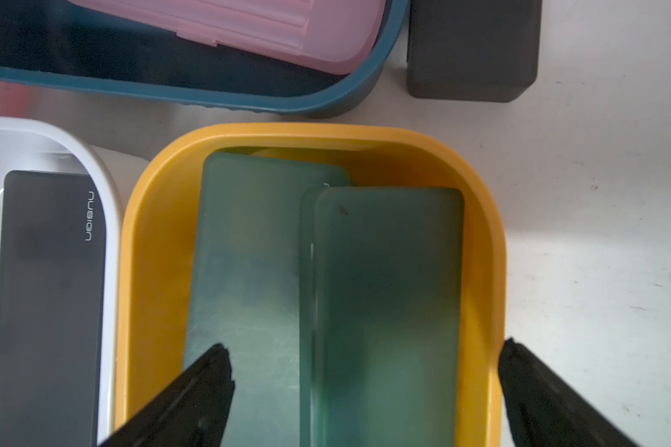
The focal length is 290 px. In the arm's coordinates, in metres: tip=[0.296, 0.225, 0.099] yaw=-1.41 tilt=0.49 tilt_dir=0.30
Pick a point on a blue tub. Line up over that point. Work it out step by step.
Blue tub: at (23, 38)
Where the gripper would land: (367, 347)
Offset right in the picture ≈ -0.213 m
Offset up in the picture ≈ 0.140 m
Picture right, in the arm's axes = (cos(yaw), sin(yaw)) = (cos(-1.41), sin(-1.41)) = (0.160, -0.987)
Picture up, in the arm's axes = (-sin(yaw), cos(yaw)) = (0.987, 0.160)
Move = offset right · picture right + offset up · picture up = -0.213 · (0.160, -0.987) + 0.140 · (0.987, 0.160) = (0.104, 0.233) m
Target = tip + move = (0.296, 0.225) + (0.104, 0.233) = (0.400, 0.458) m
Distance to move = √(0.104² + 0.233²) = 0.255 m
Lined up to begin with (within 0.02 m)? 0.255 ≥ 0.02, so no
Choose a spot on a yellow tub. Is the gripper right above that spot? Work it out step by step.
Yellow tub: at (160, 256)
Where the gripper would land: (367, 347)
Offset right in the picture ≈ -0.099 m
Offset up in the picture ≈ 0.024 m
Picture right, in the arm's axes = (cos(yaw), sin(yaw)) = (cos(-1.41), sin(-1.41)) = (0.160, -0.987)
Picture up, in the arm's axes = (-sin(yaw), cos(yaw)) = (0.987, 0.160)
Move = offset right · picture right + offset up · picture up = -0.099 · (0.160, -0.987) + 0.024 · (0.987, 0.160) = (0.008, 0.102) m
Target = tip + move = (0.296, 0.225) + (0.008, 0.102) = (0.304, 0.327) m
Distance to move = √(0.008² + 0.102²) = 0.102 m
Lined up (within 0.02 m)? 0.102 ≥ 0.02, so no
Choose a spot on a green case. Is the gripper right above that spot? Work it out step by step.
Green case: at (244, 311)
Where the gripper would land: (367, 347)
Offset right in the picture ≈ -0.056 m
Offset up in the picture ≈ 0.002 m
Picture right, in the arm's axes = (cos(yaw), sin(yaw)) = (cos(-1.41), sin(-1.41)) = (0.160, -0.987)
Picture up, in the arm's axes = (-sin(yaw), cos(yaw)) = (0.987, 0.160)
Move = offset right · picture right + offset up · picture up = -0.056 · (0.160, -0.987) + 0.002 · (0.987, 0.160) = (-0.007, 0.056) m
Target = tip + move = (0.296, 0.225) + (-0.007, 0.056) = (0.289, 0.281) m
Distance to move = √((-0.007)² + 0.056²) = 0.056 m
Lined up (within 0.02 m)? 0.056 ≥ 0.02, so no
